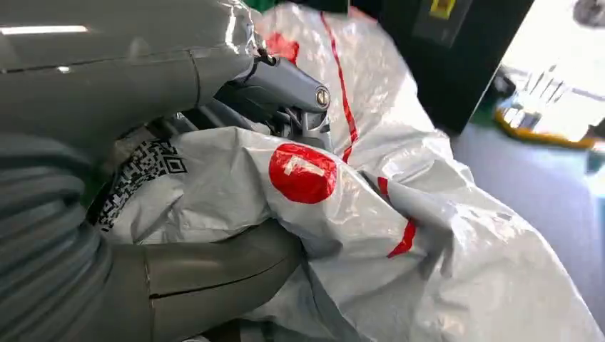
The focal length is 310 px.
the spot at pixel (x=548, y=173) distance to camera:
0.296 meters.
the spot at pixel (x=469, y=127) distance to camera:
0.363 meters.
the spot at pixel (x=433, y=55) distance to camera:
0.371 meters.
the spot at pixel (x=514, y=176) distance to camera:
0.284 meters.
the spot at pixel (x=471, y=35) distance to camera:
0.338 meters.
the spot at pixel (x=502, y=137) distance to camera:
0.352 meters.
true distance the spot at pixel (x=514, y=176) to the spot at pixel (x=469, y=127):
0.097 meters.
sensor-to-spot at pixel (x=471, y=138) distance:
0.339 meters.
